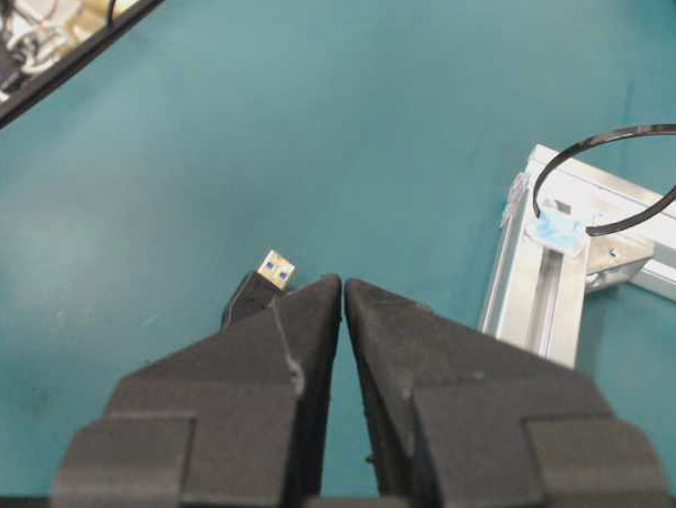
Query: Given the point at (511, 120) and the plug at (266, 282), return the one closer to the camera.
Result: Pretty sure it's the plug at (266, 282).
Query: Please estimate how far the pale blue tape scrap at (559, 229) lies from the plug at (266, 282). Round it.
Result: Looks like 4 inches.
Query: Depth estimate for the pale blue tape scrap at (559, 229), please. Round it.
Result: The camera is 11 inches from the pale blue tape scrap at (559, 229).
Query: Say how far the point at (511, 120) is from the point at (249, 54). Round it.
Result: That's roughly 5 inches.
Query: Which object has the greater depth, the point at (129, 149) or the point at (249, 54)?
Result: The point at (249, 54) is the more distant one.
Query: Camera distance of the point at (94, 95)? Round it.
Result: 12 inches, roughly.
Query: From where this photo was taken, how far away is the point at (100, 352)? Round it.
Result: I'd estimate 9 inches.
